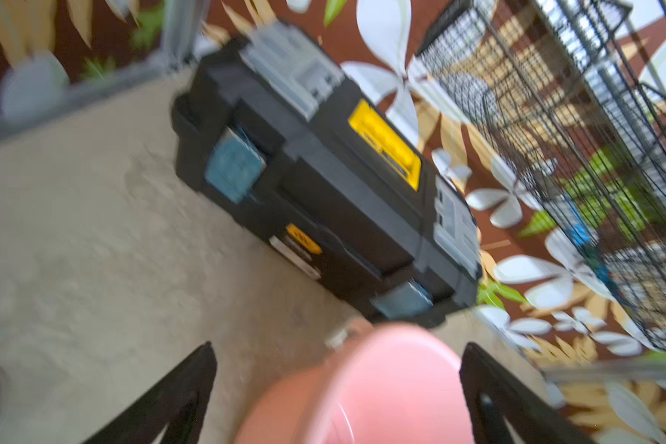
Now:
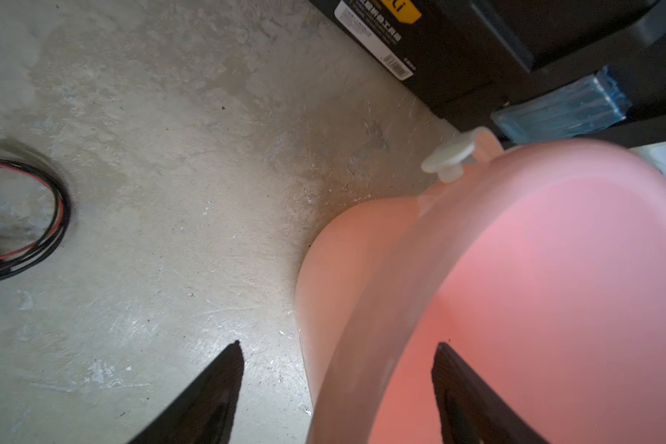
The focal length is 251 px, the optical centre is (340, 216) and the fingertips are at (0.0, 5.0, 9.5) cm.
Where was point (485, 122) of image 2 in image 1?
[366, 304]
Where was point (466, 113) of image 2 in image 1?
[356, 298]
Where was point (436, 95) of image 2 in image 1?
[337, 288]
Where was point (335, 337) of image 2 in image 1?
out of view
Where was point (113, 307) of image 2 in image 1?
out of view
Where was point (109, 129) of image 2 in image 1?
[71, 332]
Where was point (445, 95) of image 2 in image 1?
[342, 288]
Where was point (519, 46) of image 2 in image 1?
[373, 266]
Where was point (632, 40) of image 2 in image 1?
[415, 269]
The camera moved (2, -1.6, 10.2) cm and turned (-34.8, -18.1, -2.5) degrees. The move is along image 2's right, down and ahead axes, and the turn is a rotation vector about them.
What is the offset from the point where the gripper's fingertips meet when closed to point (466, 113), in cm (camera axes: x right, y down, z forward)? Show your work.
Same point in image 1: (356, 298)
Lens distortion: small, but non-square pixels can throw off triangulation
Depth by eye ≈ 24.8 cm
Right of the camera ≈ 12.4 cm
Down from the camera ≈ -9.5 cm
Offset = (right, down, depth) - fingertips = (12.4, -9.5, 24.8) - (0.0, 5.0, 9.5) = (12.4, -14.5, 15.3) cm
Would the fingertips close on that exact spot? no
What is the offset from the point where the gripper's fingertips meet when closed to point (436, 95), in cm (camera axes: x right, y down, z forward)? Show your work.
Same point in image 1: (337, 288)
Lens distortion: small, but non-square pixels can throw off triangulation
Depth by eye ≈ 24.8 cm
Right of the camera ≈ 9.5 cm
Down from the camera ≈ -11.2 cm
Offset = (right, down, depth) - fingertips = (9.5, -11.2, 24.8) - (0.0, 5.0, 9.5) = (9.5, -16.2, 15.3) cm
Would the fingertips close on that exact spot? no
